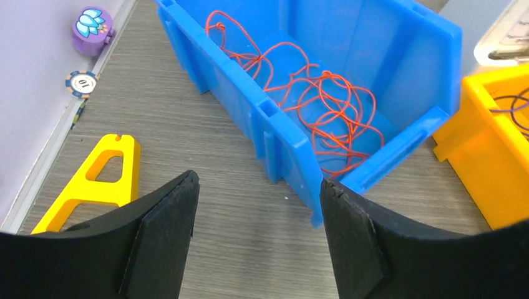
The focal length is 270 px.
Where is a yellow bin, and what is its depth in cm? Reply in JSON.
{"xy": [481, 141], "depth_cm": 21.0}
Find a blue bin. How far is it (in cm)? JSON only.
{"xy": [382, 42], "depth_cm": 23.1}
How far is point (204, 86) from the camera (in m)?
0.300
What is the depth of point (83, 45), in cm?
36.6
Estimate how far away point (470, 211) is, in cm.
23.6
